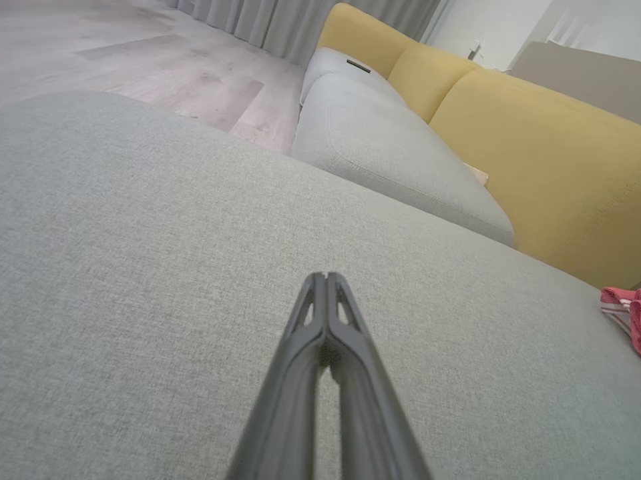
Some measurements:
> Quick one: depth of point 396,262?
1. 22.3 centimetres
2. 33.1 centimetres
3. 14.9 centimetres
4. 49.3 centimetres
2.
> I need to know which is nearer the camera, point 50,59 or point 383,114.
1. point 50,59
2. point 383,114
2.
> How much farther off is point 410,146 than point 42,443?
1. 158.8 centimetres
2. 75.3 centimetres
2.
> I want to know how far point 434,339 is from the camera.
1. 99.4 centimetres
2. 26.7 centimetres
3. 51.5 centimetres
2.
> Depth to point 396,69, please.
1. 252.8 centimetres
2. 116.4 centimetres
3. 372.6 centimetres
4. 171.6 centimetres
1.
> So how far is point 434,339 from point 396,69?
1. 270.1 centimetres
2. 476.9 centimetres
1.
